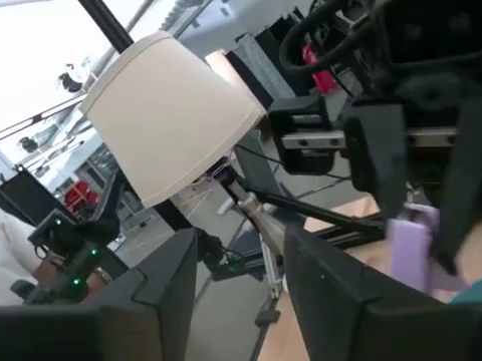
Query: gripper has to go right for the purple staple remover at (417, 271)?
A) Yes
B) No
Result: A) Yes
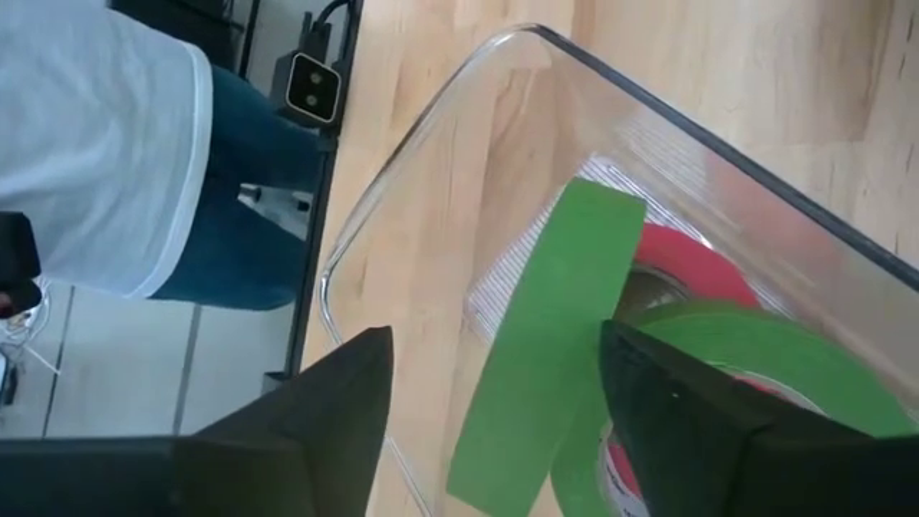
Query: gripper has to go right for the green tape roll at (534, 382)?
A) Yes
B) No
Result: A) Yes
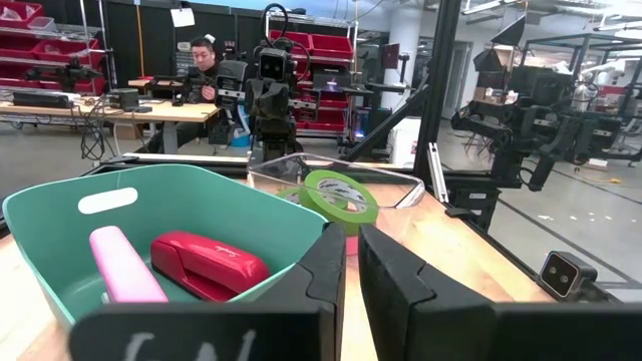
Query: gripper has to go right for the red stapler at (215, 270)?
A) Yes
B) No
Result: B) No
